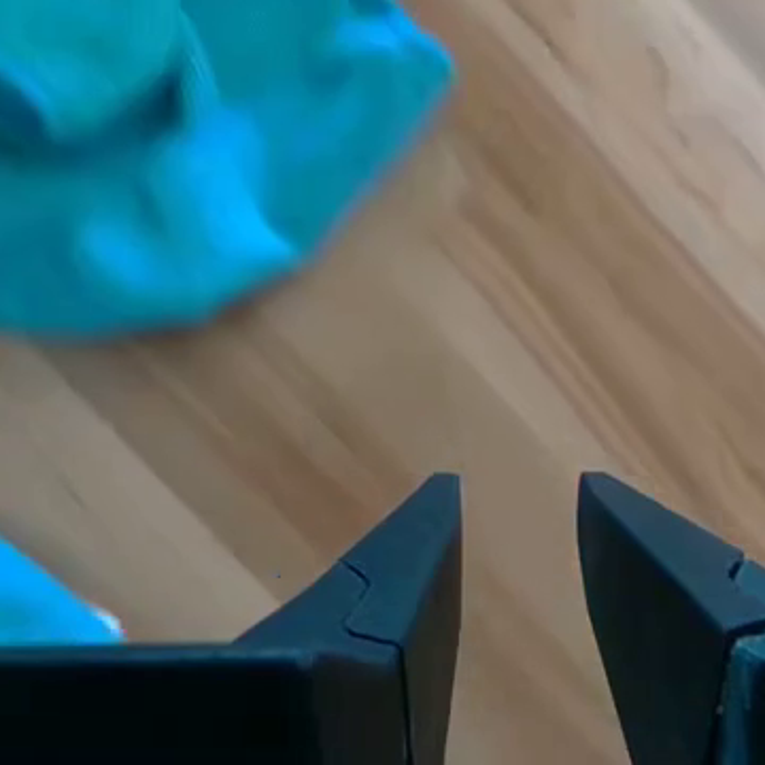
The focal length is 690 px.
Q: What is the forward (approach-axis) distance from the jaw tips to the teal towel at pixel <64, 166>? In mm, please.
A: 88 millimeters from the fingertips.
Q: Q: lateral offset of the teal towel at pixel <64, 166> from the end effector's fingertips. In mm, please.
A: Looks like 114 millimeters to the left.
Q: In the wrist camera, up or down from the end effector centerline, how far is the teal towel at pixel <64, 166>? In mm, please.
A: Around 46 millimeters up, I think.
